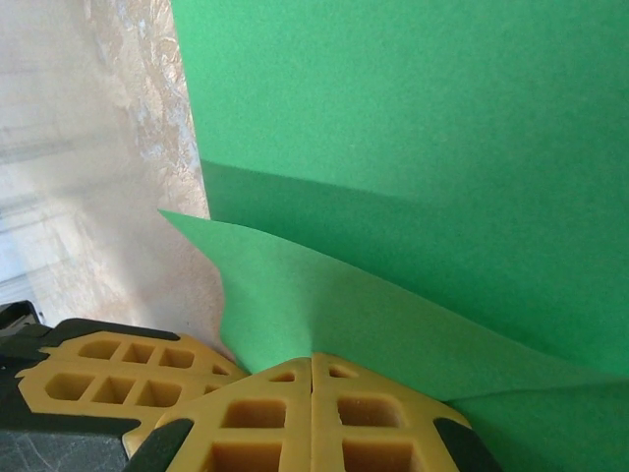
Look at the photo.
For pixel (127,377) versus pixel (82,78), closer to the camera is pixel (127,377).
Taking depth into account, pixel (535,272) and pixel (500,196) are 11 mm apart.
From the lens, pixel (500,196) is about 50 mm away.
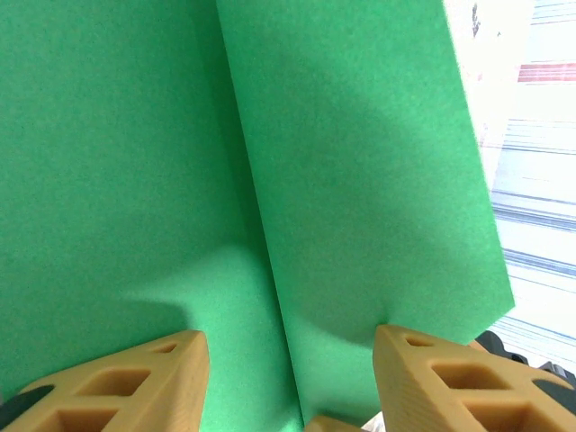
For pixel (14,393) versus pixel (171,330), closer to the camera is pixel (14,393).
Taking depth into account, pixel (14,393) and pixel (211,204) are 55 mm apart.
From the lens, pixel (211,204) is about 92 mm away.
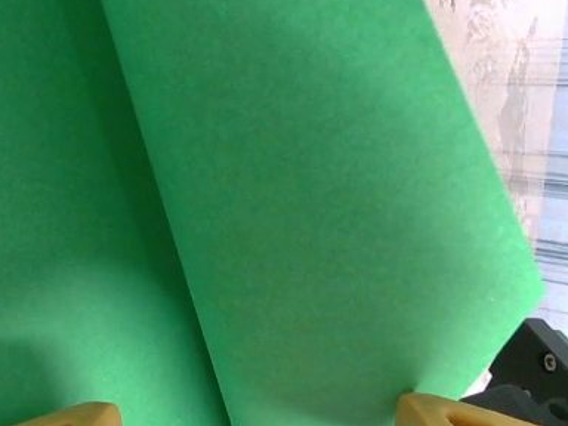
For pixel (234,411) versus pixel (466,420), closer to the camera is pixel (466,420).
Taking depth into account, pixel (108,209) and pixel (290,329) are 37 mm apart.
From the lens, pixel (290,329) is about 94 mm away.
